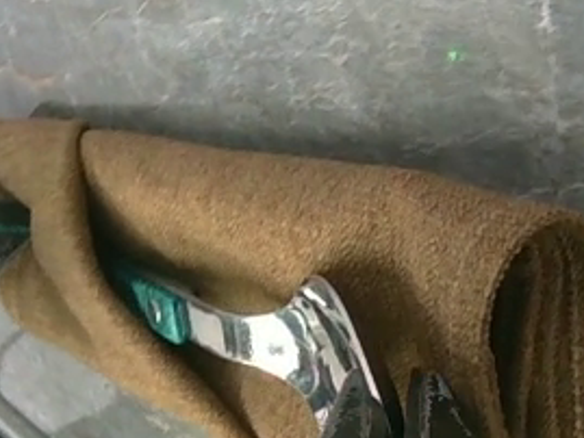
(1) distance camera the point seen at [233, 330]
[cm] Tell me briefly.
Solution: That's 20.0 centimetres.
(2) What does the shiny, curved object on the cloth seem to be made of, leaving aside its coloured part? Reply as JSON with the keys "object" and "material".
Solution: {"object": "shiny curved object", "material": "metal"}
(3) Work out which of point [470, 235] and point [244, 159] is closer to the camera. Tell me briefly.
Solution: Point [470, 235] is the nearer one.
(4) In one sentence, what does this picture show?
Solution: A shiny metal utensil or tool with a green part on its handle lies on a folded brown cloth, which rests on a grey surface.
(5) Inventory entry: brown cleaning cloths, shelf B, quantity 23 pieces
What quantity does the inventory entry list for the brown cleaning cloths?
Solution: 23 pieces
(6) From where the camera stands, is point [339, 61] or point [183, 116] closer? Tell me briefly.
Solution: Point [339, 61] is closer.
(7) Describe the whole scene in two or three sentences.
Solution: A folded brown cloth lies across a mottled grey surface, with a shiny metal object that has a green handle section partly tucked under a fold. Dark gripper tips are visible at the bottom edge. A small green spot of light shows on the grey surface near the top right.
